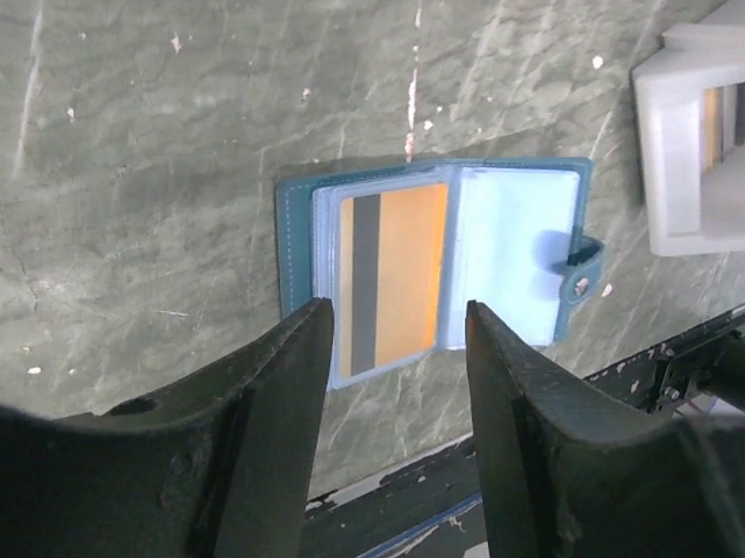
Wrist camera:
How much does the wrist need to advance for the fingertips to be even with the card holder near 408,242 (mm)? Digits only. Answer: 71
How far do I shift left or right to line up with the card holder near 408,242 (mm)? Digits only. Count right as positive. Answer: -7
